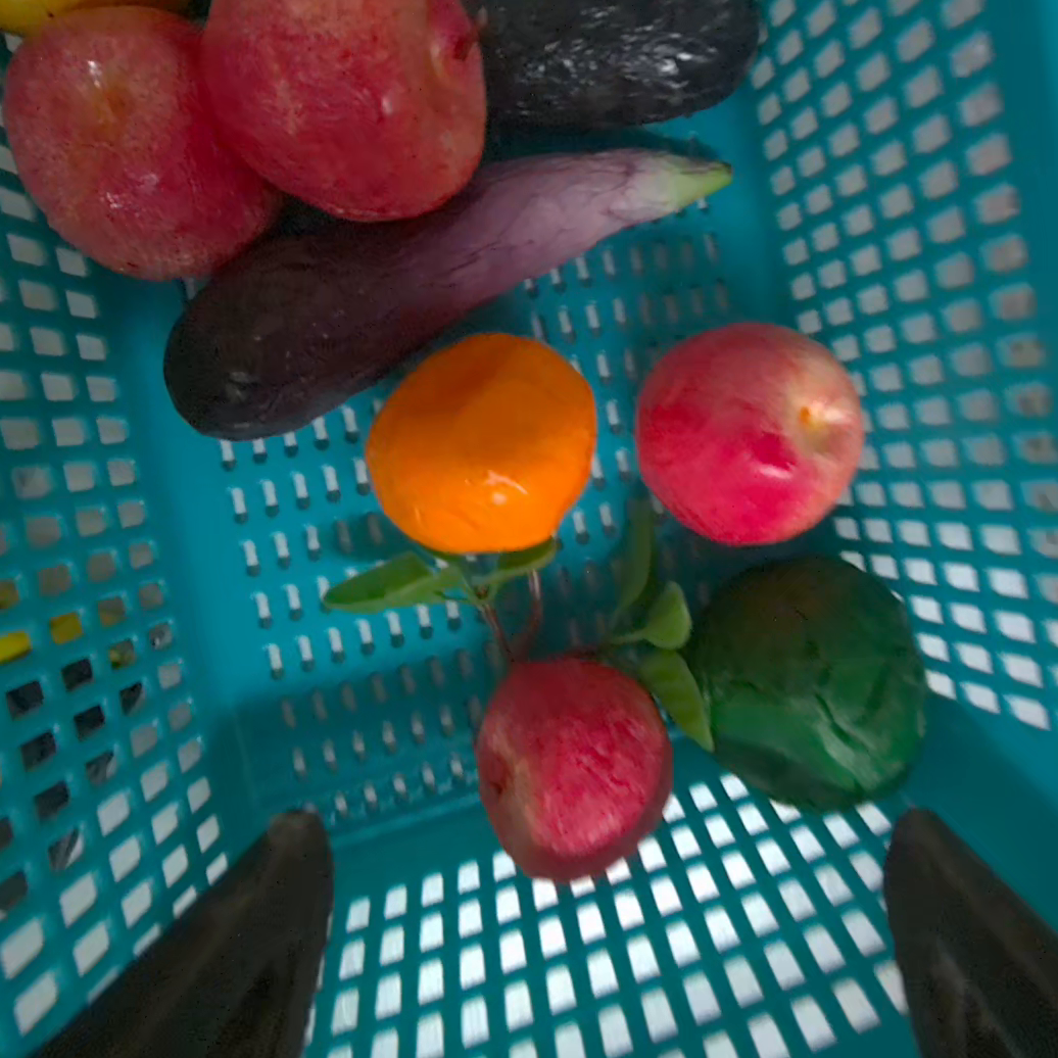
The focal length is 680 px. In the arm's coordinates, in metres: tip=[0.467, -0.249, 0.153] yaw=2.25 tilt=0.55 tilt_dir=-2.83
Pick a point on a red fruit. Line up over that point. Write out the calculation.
Red fruit: pixel (573, 766)
Going straight down, the gripper lands at: (525, 672)
Offset right in the picture: about 0.010 m
Offset up in the picture: about -0.017 m
Picture right, in the arm's axes = (cos(yaw), sin(yaw)) = (cos(2.25), sin(2.25)) = (-0.628, 0.778)
Picture up, in the arm's axes = (-sin(yaw), cos(yaw)) = (-0.778, -0.628)
Move = offset right * picture right + offset up * picture up = 0.010 * (-0.628, 0.778) + (-0.017) * (-0.778, -0.628) = (0.007, 0.018) m
Goal = tip + move = (0.467, -0.249) + (0.007, 0.018) = (0.474, -0.231) m
Length of the move = sqrt(0.007^2 + 0.018^2) = 0.019 m
Already lined up (within 0.02 m)? 0.019 < 0.02, so yes
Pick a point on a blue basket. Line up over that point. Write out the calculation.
Blue basket: pixel (1012, 166)
Going straight down, the gripper lands at: (525, 672)
Offset right in the picture: about 0.100 m
Offset up in the picture: about 0.114 m
Picture right, in the arm's axes = (cos(yaw), sin(yaw)) = (cos(2.25), sin(2.25)) = (-0.628, 0.778)
Picture up, in the arm's axes = (-sin(yaw), cos(yaw)) = (-0.778, -0.628)
Move = offset right * picture right + offset up * picture up = 0.100 * (-0.628, 0.778) + 0.114 * (-0.778, -0.628) = (-0.151, 0.006) m
Goal = tip + move = (0.467, -0.249) + (-0.151, 0.006) = (0.316, -0.243) m
Length of the move = sqrt((-0.151)^2 + 0.006^2) = 0.151 m
Already lined up (within 0.02 m)? 0.151 >= 0.02, so no
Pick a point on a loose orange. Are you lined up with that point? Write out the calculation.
Loose orange: pixel (481, 442)
Going straight down, the gripper lands at: (525, 672)
Offset right in the picture: about -0.013 m
Offset up in the picture: about 0.058 m
Picture right, in the arm's axes = (cos(yaw), sin(yaw)) = (cos(2.25), sin(2.25)) = (-0.628, 0.778)
Picture up, in the arm's axes = (-sin(yaw), cos(yaw)) = (-0.778, -0.628)
Move = offset right * picture right + offset up * picture up = -0.013 * (-0.628, 0.778) + 0.058 * (-0.778, -0.628) = (-0.037, -0.047) m
Goal = tip + move = (0.467, -0.249) + (-0.037, -0.047) = (0.430, -0.296) m
Length of the move = sqrt((-0.037)^2 + (-0.047)^2) = 0.060 m
Lined up (within 0.02 m)? 0.060 >= 0.02, so no
